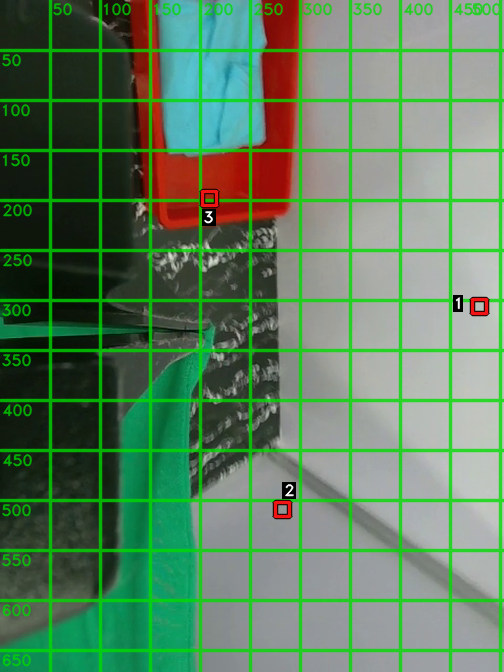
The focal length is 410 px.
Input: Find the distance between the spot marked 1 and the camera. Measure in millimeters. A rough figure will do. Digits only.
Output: 631
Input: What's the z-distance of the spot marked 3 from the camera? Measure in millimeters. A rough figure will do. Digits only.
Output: 761
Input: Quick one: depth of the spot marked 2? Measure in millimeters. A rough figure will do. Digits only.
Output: 1057
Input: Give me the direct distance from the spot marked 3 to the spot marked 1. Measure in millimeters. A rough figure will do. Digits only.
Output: 497
